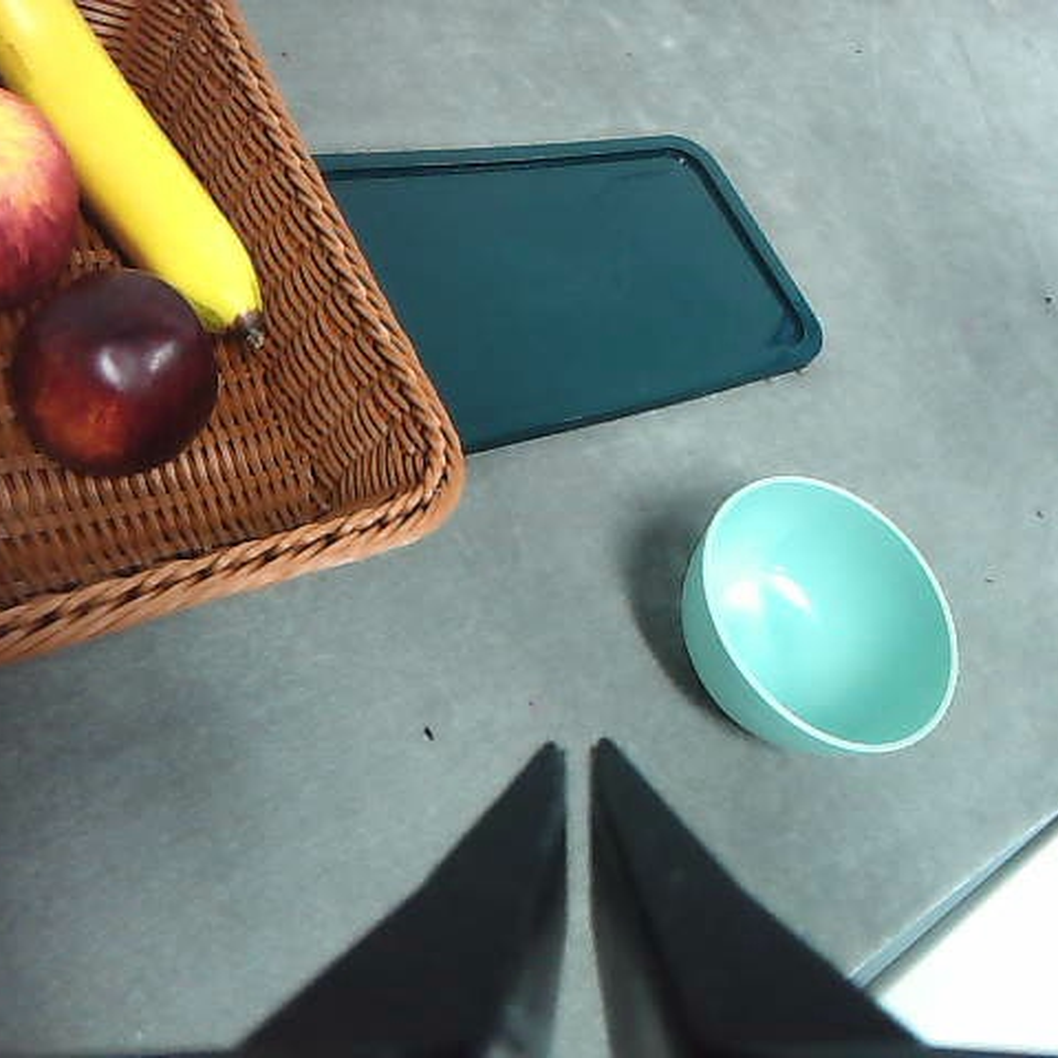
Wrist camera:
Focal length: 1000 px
> Which is further into the scene, the teal bowl or the yellow banana?
the teal bowl
> The plum less wide than 30 mm? (Y/N)
N
> Of the dark green tray and the brown wicker basket, which has the smaller depth?
the brown wicker basket
